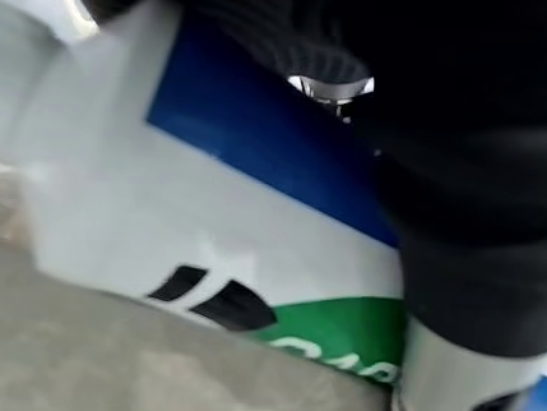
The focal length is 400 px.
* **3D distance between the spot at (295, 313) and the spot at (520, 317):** 3.8 cm
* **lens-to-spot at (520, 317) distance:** 6.0 cm
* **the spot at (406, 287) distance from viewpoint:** 6.9 cm
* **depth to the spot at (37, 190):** 6.3 cm
